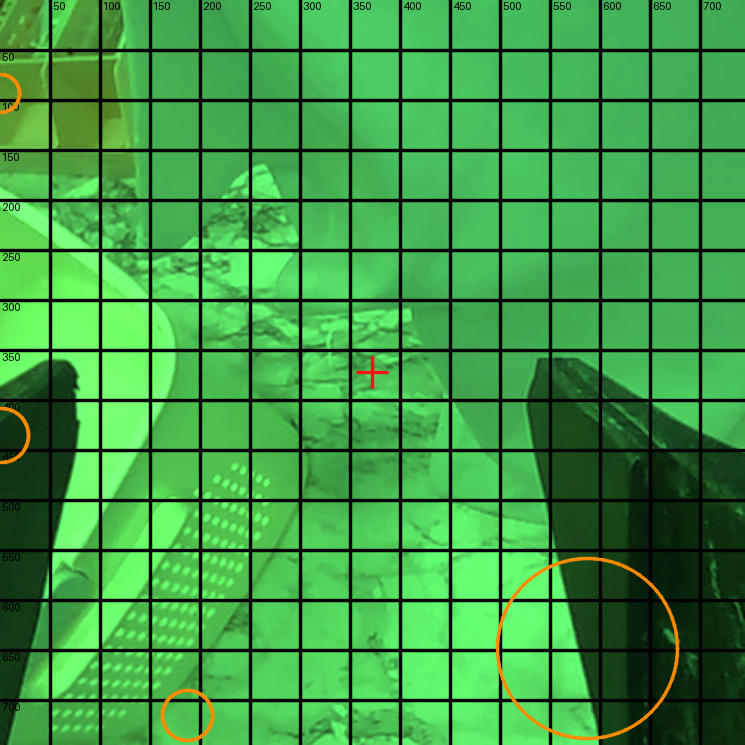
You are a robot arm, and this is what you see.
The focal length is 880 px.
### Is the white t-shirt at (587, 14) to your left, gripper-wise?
No

